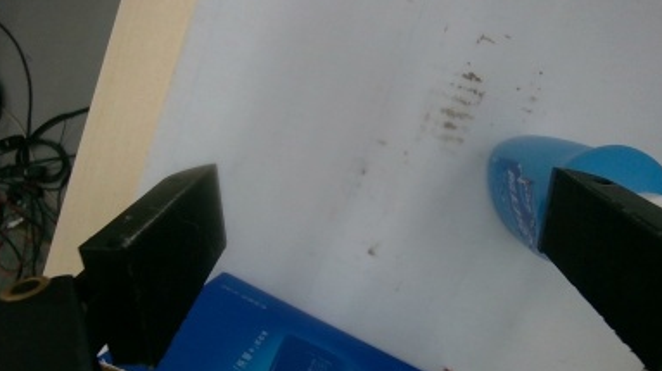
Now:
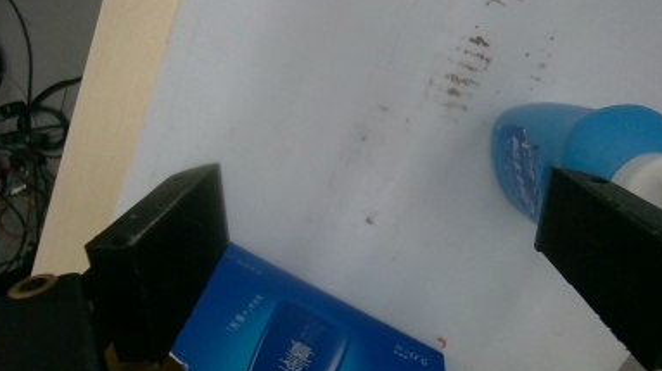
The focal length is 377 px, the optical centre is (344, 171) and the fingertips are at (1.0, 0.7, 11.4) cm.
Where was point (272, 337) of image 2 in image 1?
out of view
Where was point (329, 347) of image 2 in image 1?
out of view
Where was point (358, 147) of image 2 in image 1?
[358, 181]
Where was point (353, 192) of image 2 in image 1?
[354, 224]
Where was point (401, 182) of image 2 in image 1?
[402, 213]
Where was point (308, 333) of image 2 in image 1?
[315, 369]
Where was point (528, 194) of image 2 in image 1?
[526, 225]
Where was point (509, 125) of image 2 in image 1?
[504, 158]
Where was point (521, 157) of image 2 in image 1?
[517, 191]
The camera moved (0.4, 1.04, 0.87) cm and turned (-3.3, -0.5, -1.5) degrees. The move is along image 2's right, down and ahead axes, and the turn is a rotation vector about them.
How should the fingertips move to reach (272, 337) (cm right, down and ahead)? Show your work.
Match in image 1: out of view, so can't triangulate
Depth ≈ 27.0 cm
Right of the camera = (x - centre x) * depth / focal length = (272 - 344) * 27.0 / 377 = -5.2 cm
Down from the camera = (y - centre y) * depth / focal length = (337 - 171) * 27.0 / 377 = 11.9 cm
From the fingertips = (right, down, depth) - fingertips = (-5.2, 11.9, 27.0) - (1.0, 0.7, 11.4) = (-6.2, 11.2, 15.6) cm
Would closing now pinch that exact spot? no
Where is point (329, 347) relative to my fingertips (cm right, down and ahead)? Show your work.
Match in image 1: out of view, so can't triangulate
Depth ≈ 28.8 cm
Right of the camera ≈ -1.2 cm
Down from the camera ≈ 13.6 cm
From the fingertips = (right, down, depth) - fingertips = (-1.2, 13.6, 28.8) - (1.0, 0.7, 11.4) = (-2.2, 12.9, 17.4) cm
Would closing now pinch that exact spot? no
